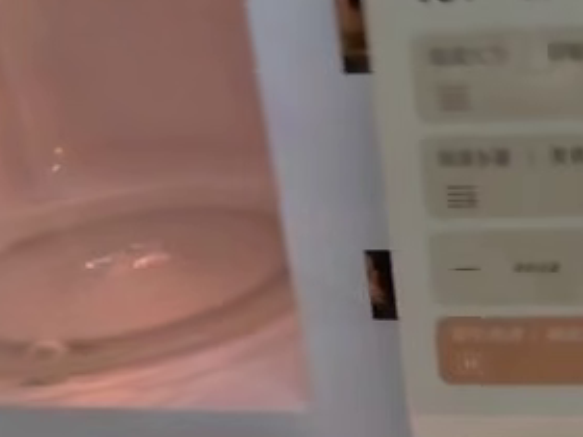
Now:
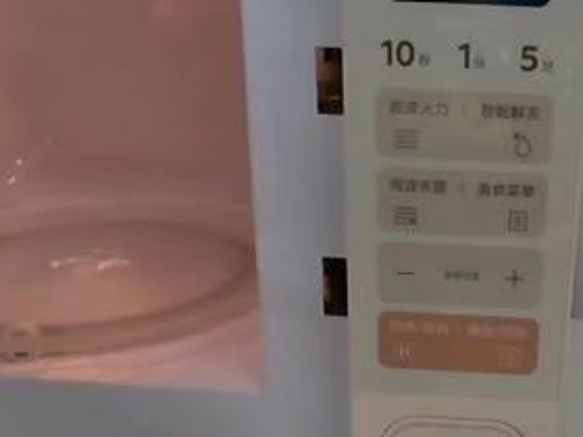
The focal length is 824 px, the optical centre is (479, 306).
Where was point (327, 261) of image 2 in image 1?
[371, 254]
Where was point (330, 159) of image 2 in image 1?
[362, 130]
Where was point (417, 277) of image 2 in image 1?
[481, 272]
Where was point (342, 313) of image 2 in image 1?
[393, 317]
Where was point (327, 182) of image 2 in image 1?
[360, 160]
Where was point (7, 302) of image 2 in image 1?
[37, 313]
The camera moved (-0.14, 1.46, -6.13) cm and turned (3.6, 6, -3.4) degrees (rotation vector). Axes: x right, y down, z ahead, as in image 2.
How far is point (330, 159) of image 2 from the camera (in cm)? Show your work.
In image 1: (362, 130)
Lens distortion: small
With the camera's turn undone = (362, 130) rotated by (-3.6, -6, 3.4) degrees = (284, 171)
Parallax in x = 284 - 330 = -46 px
Pixels from centre = 284 - 479 = -195 px
Depth = (focal length * move right - pixels from centre * move ahead) / parallax = (824 * (-0.14) - (-195) * (-6.13)) / (-46) = (-115.36 - 1195.35) / (-46) = -1310.71 / (-46) = 28.5 cm
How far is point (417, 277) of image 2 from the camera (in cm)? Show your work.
In image 1: (481, 272)
Lens distortion: small
With the camera's turn undone = (481, 272) rotated by (-3.6, -6, 3.4) degrees = (395, 321)
Parallax in y = 321 - 277 = 44 px
Pixels from centre = 321 - 306 = 15 px
Depth = (focal length * move down - pixels from centre * move ahead) / parallax = (824 * 1.46 - 15 * (-6.13)) / 44 = (1203.04 - (-91.95)) / 44 = 1294.99 / 44 = 29.4 cm
